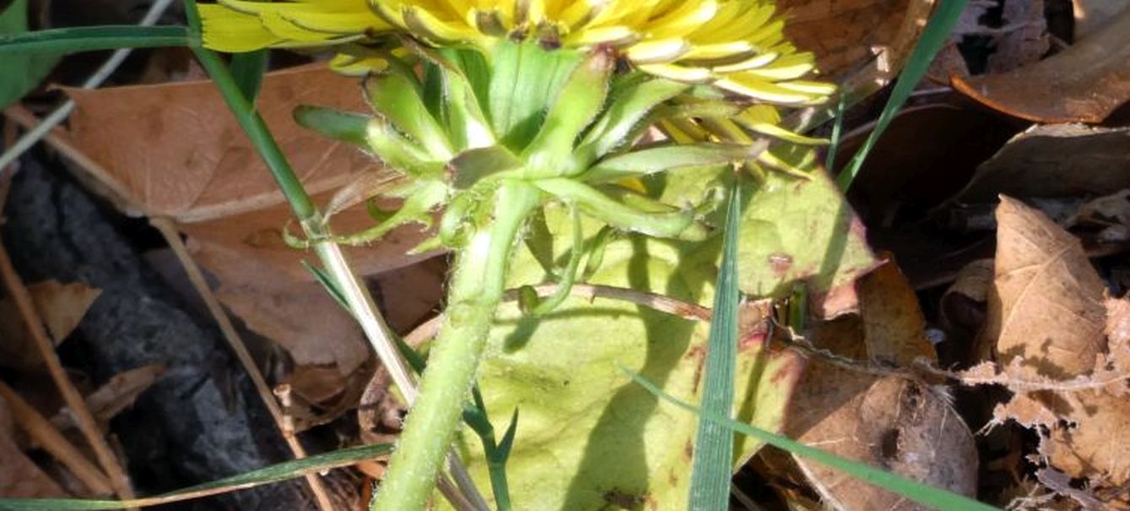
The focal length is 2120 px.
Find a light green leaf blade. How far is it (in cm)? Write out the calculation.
Pixel: (786, 227)
Endpoints: (668, 173), (873, 266)
Apparent size = sqrt((873 - 668)^2 + (266 - 173)^2) = 225 px
Real size ≈ 1.6 cm
Depth = focal length * real size / apparent size = 2120 * 1.6 / 225 = 15.1 cm
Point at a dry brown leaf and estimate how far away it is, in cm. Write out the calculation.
Pixel: (246, 197)
Endpoints: (110, 89), (367, 350)
Apparent size = sqrt((367 - 110)^2 + (350 - 89)^2) = 366 px
Real size ≈ 2.9 cm
Depth = focal length * real size / apparent size = 2120 * 2.9 / 366 = 16.8 cm
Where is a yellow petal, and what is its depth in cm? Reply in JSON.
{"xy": [762, 89], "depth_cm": 13.1}
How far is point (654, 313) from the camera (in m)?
0.151
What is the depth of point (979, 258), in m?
0.160
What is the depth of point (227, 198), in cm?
16.6
